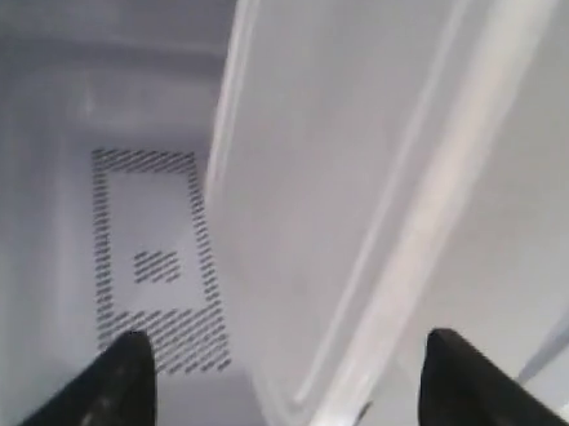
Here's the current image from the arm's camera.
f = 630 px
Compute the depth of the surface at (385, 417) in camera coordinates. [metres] about 0.248 m
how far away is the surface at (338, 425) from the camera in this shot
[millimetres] about 173 mm
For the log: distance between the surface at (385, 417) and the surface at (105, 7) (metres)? about 0.259 m
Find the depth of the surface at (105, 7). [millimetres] about 352 mm
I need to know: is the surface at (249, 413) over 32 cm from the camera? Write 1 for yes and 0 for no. 0
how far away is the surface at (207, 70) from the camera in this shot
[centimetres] about 37.2 cm
